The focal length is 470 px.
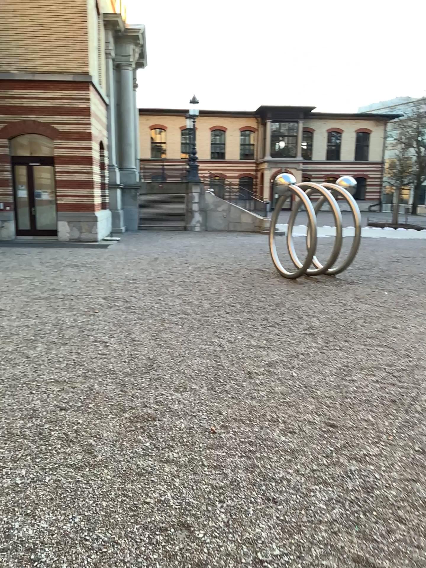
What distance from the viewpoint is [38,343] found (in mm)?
4961

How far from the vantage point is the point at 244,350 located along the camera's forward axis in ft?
16.3

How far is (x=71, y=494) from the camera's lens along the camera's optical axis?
8.51 feet

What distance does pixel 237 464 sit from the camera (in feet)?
9.65

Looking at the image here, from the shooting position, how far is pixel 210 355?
4824 millimetres

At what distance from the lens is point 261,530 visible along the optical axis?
238 cm

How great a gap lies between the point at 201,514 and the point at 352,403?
6.04ft

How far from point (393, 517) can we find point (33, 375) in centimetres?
309

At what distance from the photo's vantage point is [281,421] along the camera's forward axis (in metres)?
3.51

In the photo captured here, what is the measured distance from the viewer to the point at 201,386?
13.5ft

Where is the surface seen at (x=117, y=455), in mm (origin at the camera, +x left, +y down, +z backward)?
(600, 1125, -2992)

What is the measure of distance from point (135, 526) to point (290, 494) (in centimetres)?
88

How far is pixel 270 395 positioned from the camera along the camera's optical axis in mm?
3967

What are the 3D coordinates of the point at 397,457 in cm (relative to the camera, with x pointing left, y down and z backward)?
(-121, 117, -307)

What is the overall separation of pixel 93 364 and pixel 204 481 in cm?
211

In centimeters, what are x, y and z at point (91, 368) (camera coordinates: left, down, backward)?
(113, 85, -441)

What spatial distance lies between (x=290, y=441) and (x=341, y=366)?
163 cm
